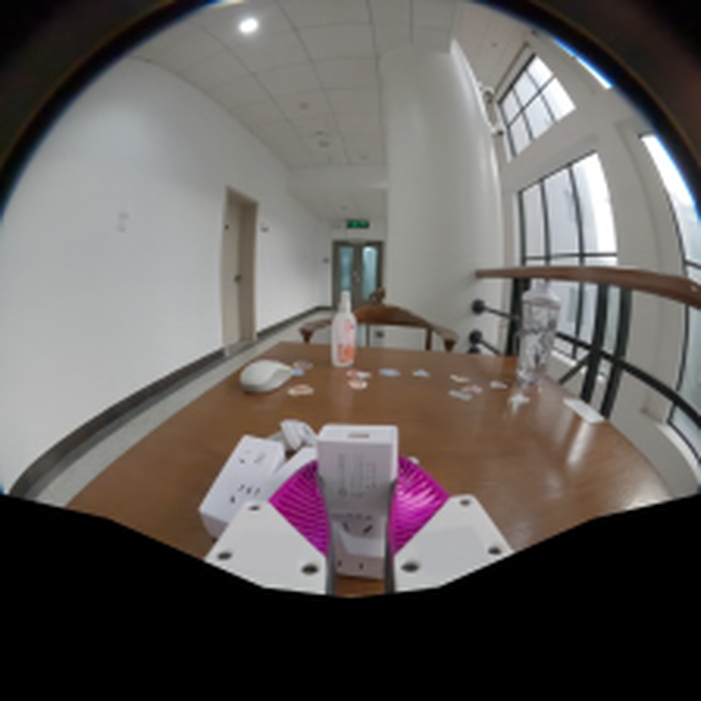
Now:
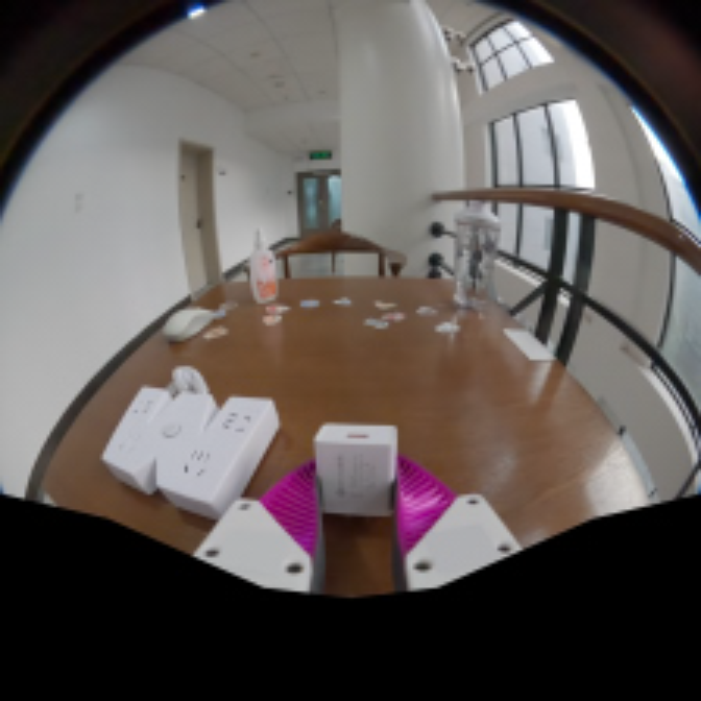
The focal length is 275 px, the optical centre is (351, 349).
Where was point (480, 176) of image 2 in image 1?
[510, 251]
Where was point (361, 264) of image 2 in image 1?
[405, 338]
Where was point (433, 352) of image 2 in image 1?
[515, 420]
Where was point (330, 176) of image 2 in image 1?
[365, 247]
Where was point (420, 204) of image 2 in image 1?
[464, 281]
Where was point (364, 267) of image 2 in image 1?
[409, 341]
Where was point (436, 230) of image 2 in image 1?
[477, 307]
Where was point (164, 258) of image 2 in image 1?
[202, 305]
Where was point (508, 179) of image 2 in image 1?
[536, 252]
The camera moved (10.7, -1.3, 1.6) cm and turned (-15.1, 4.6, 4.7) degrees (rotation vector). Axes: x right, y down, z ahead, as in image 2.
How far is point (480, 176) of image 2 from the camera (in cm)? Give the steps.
Match in image 1: (510, 251)
Lens distortion: too large to triangulate
Estimated depth ~ 452.6 cm
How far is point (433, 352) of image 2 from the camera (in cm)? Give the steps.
Match in image 1: (515, 420)
Lens distortion: too large to triangulate
Estimated depth ~ 35.5 cm
